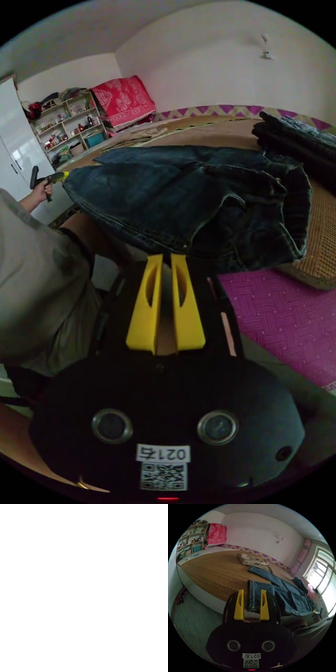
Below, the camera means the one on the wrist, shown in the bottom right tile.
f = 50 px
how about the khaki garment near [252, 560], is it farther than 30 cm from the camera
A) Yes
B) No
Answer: A)
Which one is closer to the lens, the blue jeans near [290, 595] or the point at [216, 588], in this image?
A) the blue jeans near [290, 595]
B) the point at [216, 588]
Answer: B)
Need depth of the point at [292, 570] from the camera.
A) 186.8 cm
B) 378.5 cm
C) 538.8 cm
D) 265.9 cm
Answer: A)
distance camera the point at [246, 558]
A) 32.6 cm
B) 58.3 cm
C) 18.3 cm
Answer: B)
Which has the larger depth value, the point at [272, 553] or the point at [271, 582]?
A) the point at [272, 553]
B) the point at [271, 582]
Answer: A)
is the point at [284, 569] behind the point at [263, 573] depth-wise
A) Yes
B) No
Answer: A)
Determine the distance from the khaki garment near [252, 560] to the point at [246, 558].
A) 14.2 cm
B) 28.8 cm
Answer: A)
